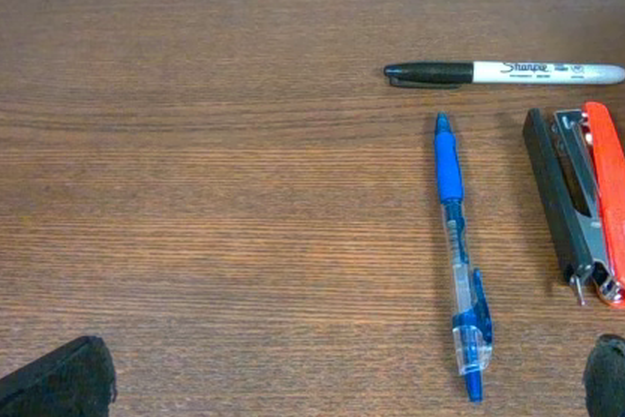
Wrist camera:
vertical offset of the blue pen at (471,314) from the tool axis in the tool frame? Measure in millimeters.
63 mm down
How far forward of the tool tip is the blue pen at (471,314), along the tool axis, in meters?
0.087 m
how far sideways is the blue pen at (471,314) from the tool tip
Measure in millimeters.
49 mm right
